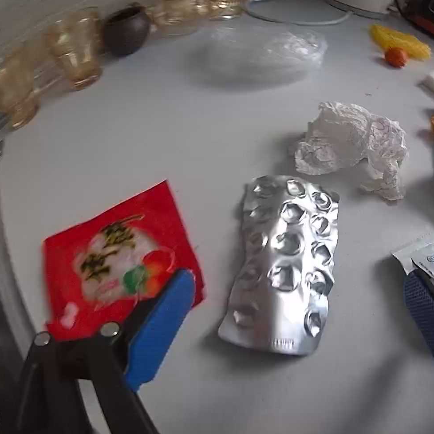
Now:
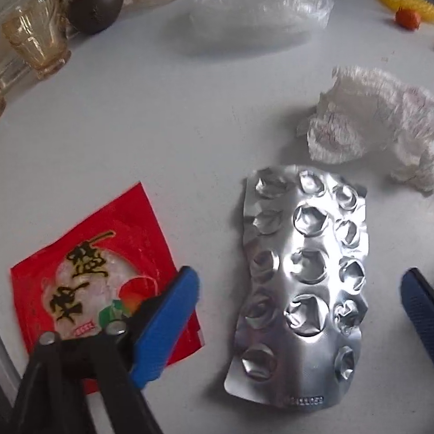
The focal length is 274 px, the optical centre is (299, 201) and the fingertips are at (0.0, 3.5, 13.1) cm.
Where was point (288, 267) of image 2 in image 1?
[273, 244]
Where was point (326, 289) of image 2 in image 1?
[300, 261]
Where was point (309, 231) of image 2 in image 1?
[291, 221]
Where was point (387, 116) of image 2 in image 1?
[357, 140]
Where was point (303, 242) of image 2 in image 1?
[286, 227]
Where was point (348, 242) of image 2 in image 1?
[320, 232]
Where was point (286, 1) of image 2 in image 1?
[287, 44]
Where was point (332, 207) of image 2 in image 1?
[310, 206]
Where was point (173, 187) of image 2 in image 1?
[191, 186]
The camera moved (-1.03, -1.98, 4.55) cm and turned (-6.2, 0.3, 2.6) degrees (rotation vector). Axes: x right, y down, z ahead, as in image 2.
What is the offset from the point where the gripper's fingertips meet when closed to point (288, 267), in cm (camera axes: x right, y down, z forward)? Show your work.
In image 1: (273, 244)
Lens distortion: small
Corrected for the turn = (273, 244) rotated by (6.2, -0.3, -2.6) degrees = (273, 215)
Disparity in y = 215 − 267 = -52 px
Pixels from centre = 215 − 201 = 14 px
Depth = (focal length × move down − pixels from centre × move ahead) ÷ disparity = (274 × (-1.98) − 14 × 4.55) ÷ (-52) = (-542.52 − 63.7) ÷ (-52) = -606.22 ÷ (-52) = 11.7 cm
Right of the camera = (x − centre x) × depth ÷ focal length = (288 − 299) × 11.7 ÷ 274 = -0.5 cm
Down from the camera = (y − centre y) × depth ÷ focal length = (267 − 201) × 11.7 ÷ 274 = 2.8 cm
Offset = (right, down, depth) − fingertips = (-0.5, 2.8, 11.7) − (0.0, 3.5, 13.1) = (-0.5, -0.7, -1.4) cm
Is that point where the fingertips would close? yes
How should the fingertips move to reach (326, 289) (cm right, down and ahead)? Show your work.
In image 1: (300, 261)
Lens distortion: small
Corrected for the turn = (300, 261) rotated by (6.2, -0.3, -2.6) degrees = (301, 230)
Disparity in y = 230 − 289 = -59 px
Pixels from centre = 230 − 201 = 29 px
Depth = (focal length × move down − pixels from centre × move ahead) ÷ disparity = (274 × (-1.98) − 29 × 4.55) ÷ (-59) = (-542.52 − 131.95) ÷ (-59) = -674.47 ÷ (-59) = 11.4 cm
Right of the camera ≈ 1.2 cm
Down from the camera ≈ 3.8 cm
Offset = (right, down, depth) − fingertips = (1.2, 3.8, 11.4) − (0.0, 3.5, 13.1) = (1.2, 0.3, -1.7) cm
Is that point where the fingertips would close? yes
